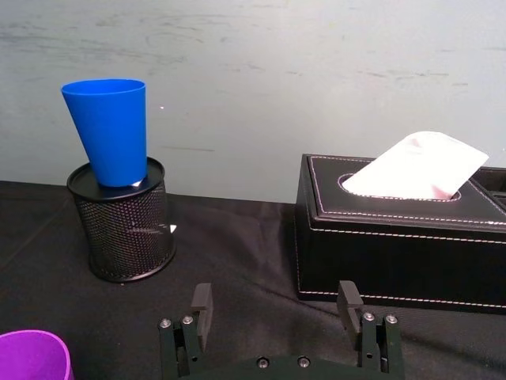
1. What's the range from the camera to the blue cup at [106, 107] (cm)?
Estimated at 22.7 centimetres.
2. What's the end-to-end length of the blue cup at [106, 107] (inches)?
Estimated 3.6 inches.
